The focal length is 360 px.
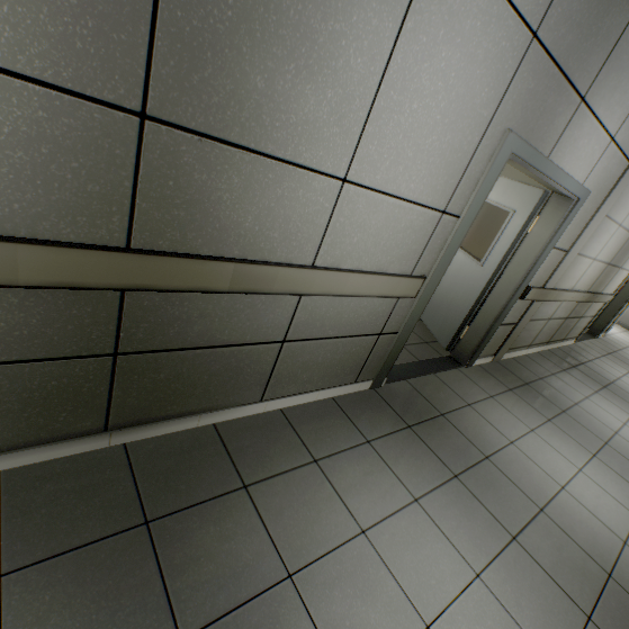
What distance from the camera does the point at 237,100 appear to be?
53.8 inches

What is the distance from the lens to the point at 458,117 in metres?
1.99

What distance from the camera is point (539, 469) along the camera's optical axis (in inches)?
118

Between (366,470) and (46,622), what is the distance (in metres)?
1.68

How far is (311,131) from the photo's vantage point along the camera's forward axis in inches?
62.3

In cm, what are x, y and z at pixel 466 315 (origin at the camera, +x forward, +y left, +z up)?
(419, -181, -2)

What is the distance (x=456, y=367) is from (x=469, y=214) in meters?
2.18

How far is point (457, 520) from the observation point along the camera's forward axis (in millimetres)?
2250

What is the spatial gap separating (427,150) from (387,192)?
317 millimetres

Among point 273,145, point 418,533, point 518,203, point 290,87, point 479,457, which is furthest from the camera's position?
point 518,203

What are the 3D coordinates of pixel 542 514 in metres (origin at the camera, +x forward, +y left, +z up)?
(2.55, -1.70, -1.49)

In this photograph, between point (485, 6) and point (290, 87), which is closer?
point (290, 87)

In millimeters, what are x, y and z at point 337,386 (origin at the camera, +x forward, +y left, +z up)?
(2892, -187, -586)

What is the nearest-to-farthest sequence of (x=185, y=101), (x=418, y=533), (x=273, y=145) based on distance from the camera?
(x=185, y=101), (x=273, y=145), (x=418, y=533)

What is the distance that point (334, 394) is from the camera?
2922mm

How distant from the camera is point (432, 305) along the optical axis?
16.0ft

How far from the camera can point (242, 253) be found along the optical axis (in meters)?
1.74

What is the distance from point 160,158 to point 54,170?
1.06 feet

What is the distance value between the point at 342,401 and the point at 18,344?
2.10m

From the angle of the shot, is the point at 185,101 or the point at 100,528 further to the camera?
the point at 100,528

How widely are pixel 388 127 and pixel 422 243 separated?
89 cm

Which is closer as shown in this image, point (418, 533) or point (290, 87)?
point (290, 87)

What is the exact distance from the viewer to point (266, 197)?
1642mm
